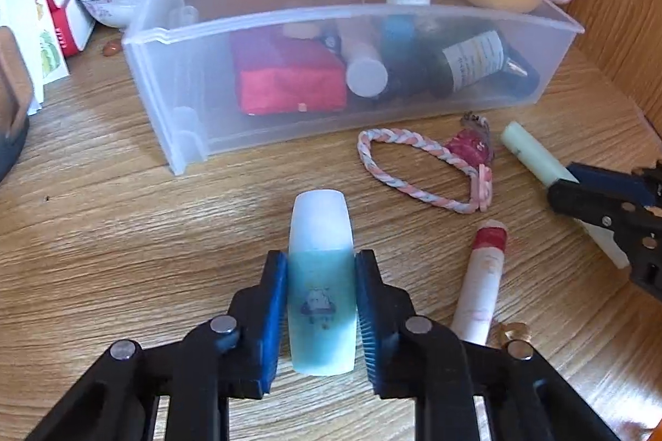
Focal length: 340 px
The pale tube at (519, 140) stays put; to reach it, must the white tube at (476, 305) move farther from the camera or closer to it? farther
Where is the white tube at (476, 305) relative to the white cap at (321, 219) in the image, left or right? right
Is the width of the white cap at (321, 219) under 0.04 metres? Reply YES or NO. YES
